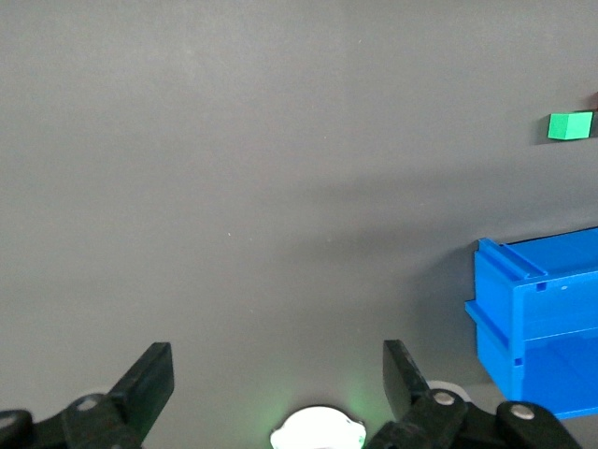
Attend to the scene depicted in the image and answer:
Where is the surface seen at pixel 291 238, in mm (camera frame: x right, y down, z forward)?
(-16, 15, 588)

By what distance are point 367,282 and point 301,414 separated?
0.996ft

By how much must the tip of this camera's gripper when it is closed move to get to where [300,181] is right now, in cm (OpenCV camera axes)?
(0.8, -13.5, 39.2)

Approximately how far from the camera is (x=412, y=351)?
2.205 ft

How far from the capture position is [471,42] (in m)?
0.49

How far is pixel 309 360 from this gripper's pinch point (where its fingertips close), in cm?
54.2

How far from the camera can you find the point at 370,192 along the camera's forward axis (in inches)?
22.23

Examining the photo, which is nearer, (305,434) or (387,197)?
(387,197)

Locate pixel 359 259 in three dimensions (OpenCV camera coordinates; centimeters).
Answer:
(9.6, 5.2, 60.4)

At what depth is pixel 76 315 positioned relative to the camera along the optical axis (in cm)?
62.8

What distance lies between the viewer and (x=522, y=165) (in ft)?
1.82

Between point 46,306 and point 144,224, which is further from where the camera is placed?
point 46,306

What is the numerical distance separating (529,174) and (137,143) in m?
0.60

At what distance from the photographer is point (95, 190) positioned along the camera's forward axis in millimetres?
553

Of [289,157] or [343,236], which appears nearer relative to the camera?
[289,157]

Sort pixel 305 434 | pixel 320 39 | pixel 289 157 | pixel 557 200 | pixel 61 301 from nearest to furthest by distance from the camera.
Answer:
pixel 320 39 < pixel 289 157 < pixel 557 200 < pixel 61 301 < pixel 305 434

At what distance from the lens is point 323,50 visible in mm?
494

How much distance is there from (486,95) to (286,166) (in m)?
0.31

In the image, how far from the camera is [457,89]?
0.52 metres

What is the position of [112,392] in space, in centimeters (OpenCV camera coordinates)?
(-6.1, 5.3, 11.7)

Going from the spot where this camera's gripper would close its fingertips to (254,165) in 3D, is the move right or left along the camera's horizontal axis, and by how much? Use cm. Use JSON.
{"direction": "left", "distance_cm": 6.1}

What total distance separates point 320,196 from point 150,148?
26.4 cm

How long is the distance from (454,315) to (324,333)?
0.772ft

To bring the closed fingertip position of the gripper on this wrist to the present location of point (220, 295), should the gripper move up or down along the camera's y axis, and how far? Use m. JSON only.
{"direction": "down", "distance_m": 0.052}

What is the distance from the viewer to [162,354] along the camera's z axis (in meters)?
0.14

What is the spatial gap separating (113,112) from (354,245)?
1.355ft

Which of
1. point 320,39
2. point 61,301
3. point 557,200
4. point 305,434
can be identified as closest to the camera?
point 320,39
